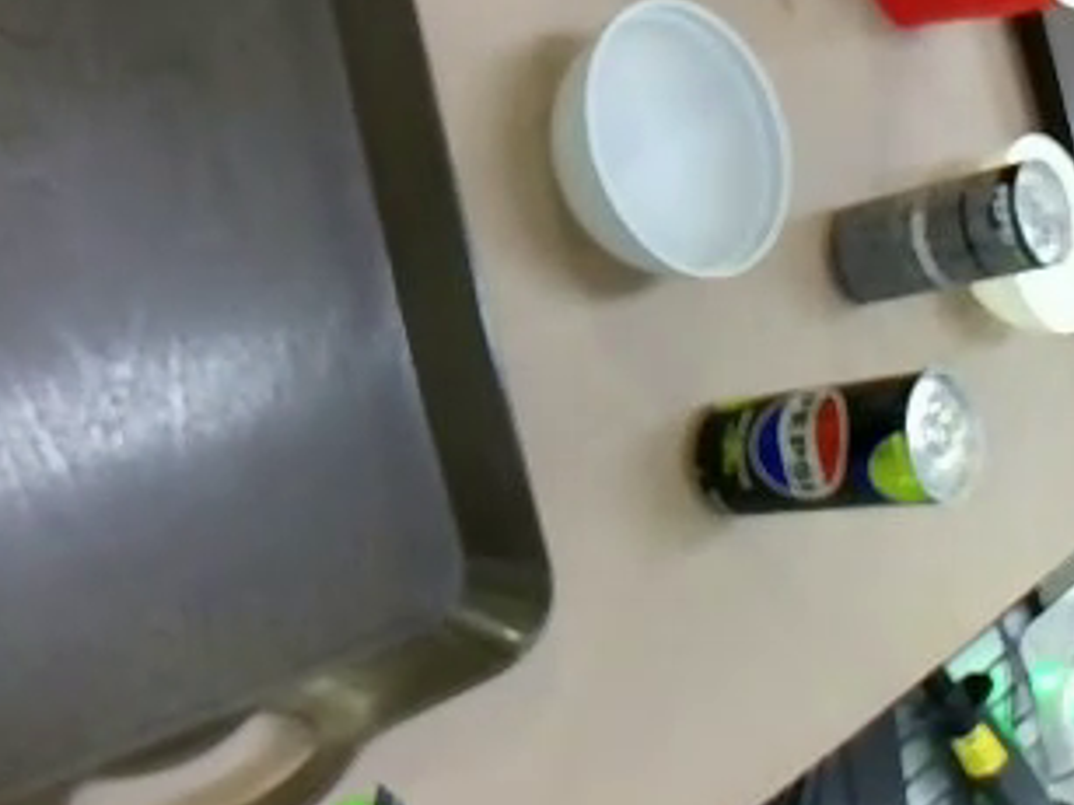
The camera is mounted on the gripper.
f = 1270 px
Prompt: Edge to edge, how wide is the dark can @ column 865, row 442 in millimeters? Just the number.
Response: 48

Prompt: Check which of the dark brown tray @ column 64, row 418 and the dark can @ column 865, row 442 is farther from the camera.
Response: dark can

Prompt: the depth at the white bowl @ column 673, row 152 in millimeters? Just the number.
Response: 550

